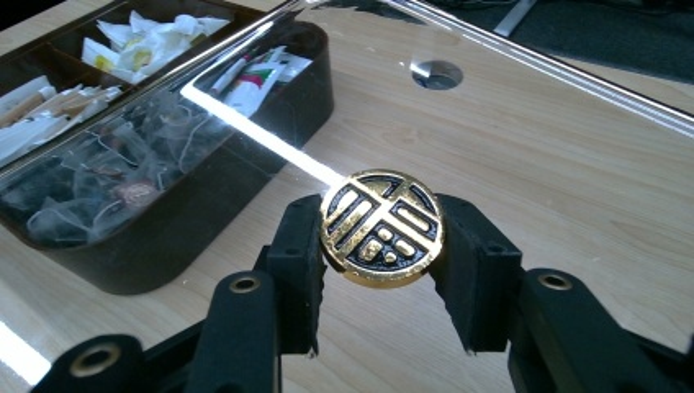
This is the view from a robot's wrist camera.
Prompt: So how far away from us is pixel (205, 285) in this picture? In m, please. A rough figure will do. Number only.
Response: 0.23

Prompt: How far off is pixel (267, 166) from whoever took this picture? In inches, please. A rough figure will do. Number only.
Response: 11

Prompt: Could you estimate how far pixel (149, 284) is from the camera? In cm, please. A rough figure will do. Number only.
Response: 23

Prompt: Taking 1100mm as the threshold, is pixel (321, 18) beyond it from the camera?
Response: No.

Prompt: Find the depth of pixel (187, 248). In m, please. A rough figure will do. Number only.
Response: 0.23

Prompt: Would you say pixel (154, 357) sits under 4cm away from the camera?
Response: No.

